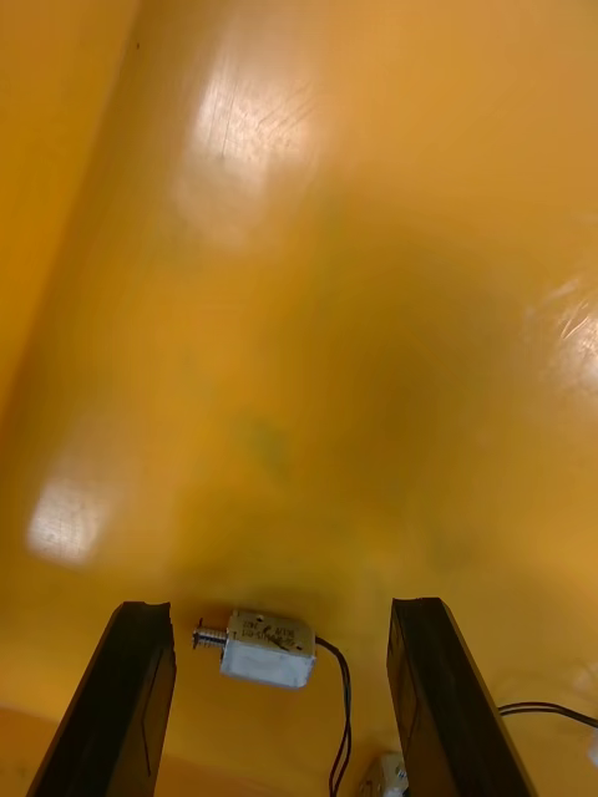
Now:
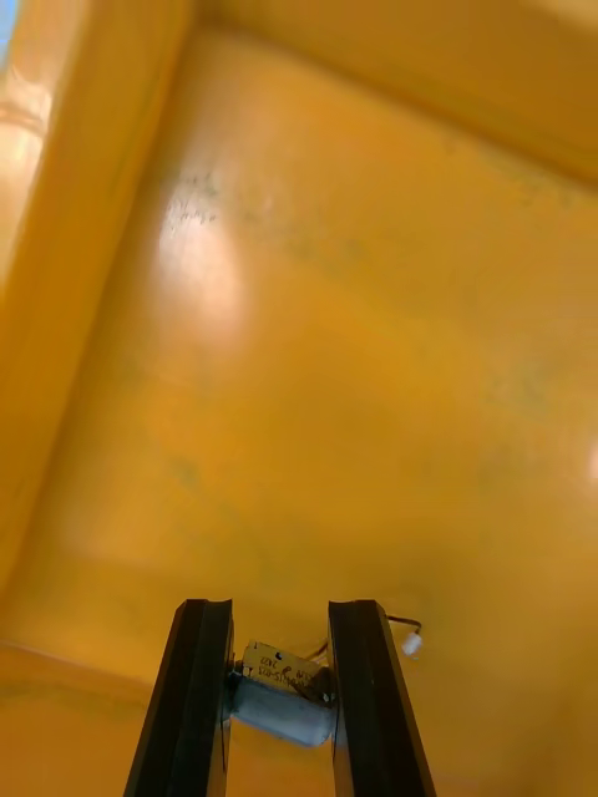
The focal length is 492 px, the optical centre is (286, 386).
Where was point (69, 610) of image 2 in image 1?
[46, 646]
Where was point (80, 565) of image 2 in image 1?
[66, 582]
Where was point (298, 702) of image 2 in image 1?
moved
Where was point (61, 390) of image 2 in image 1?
[33, 261]
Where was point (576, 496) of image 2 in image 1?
out of view
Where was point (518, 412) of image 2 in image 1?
out of view
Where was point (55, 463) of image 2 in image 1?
[22, 406]
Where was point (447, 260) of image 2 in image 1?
out of view
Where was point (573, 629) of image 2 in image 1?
out of view
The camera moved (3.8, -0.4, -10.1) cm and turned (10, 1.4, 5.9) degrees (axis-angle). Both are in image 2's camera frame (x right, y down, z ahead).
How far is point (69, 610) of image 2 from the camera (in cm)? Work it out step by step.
Match in image 1: (46, 646)
Lens distortion: small
With the camera's turn undone = (46, 646) rotated by (-10, -1.4, -5.9) degrees = (36, 802)
Parallax in y = 802 - 610 = 192 px
Pixels from centre = 802 - 386 = 416 px
Depth = (focal length · move down - pixels from centre · move ahead) / parallax = (492 · (-0.4) - 416 · (-10.1)) / 192 = (-196.8 - (-4201.6)) / 192 = 4004.8 / 192 = 20.9 cm
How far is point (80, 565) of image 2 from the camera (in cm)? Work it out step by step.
Match in image 1: (66, 582)
Lens distortion: small
With the camera's turn undone = (66, 582) rotated by (-10, -1.4, -5.9) degrees = (58, 719)
Parallax in y = 719 - 565 = 154 px
Pixels from centre = 719 - 386 = 333 px
Depth = (focal length · move down - pixels from centre · move ahead) / parallax = (492 · (-0.4) - 333 · (-10.1)) / 154 = (-196.8 - (-3363.3)) / 154 = 3166.5 / 154 = 20.6 cm
